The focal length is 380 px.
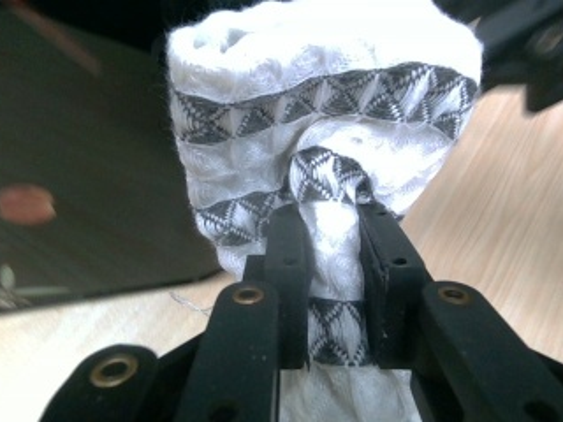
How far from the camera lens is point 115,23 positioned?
0.084m

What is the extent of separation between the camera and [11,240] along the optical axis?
0.136 m

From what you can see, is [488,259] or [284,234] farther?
[488,259]

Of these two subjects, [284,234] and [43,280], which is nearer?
[284,234]

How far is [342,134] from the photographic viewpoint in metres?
0.086

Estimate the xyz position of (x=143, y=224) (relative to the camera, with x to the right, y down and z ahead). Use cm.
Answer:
(-5.2, 0.5, 14.6)

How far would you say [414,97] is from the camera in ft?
0.265

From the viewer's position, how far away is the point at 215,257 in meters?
0.184

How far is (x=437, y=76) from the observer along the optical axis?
0.078 m

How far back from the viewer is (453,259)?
230 mm

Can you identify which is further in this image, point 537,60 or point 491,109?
point 491,109

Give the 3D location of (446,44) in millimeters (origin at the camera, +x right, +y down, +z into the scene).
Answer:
(33, -33, 76)

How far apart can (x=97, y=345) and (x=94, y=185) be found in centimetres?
9.6

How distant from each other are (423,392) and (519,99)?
1.023ft

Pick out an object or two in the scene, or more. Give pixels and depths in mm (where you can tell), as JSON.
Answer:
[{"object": "tray", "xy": [50, 176], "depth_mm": 115}, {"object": "cloth", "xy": [322, 80]}]

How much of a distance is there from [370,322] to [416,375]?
0.013 m

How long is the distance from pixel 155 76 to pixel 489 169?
0.808ft

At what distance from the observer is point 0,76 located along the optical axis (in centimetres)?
8.7
